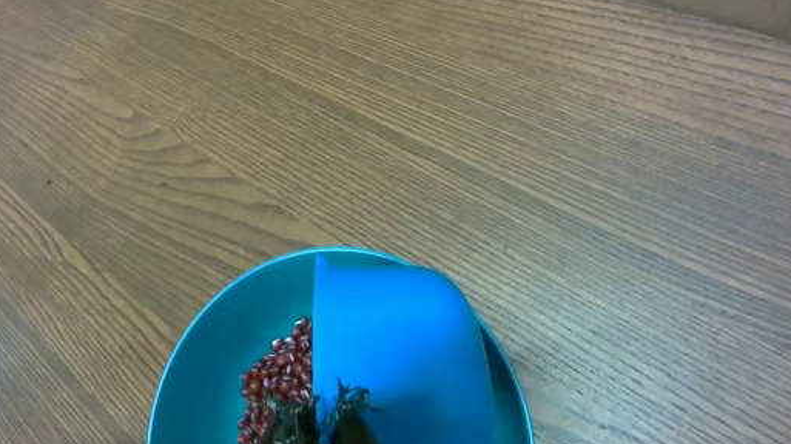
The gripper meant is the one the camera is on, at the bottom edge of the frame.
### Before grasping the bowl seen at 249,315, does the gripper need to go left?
yes

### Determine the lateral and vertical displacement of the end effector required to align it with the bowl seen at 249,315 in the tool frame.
left by 44 mm and down by 69 mm

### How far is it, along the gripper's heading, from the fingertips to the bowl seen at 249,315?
148 mm

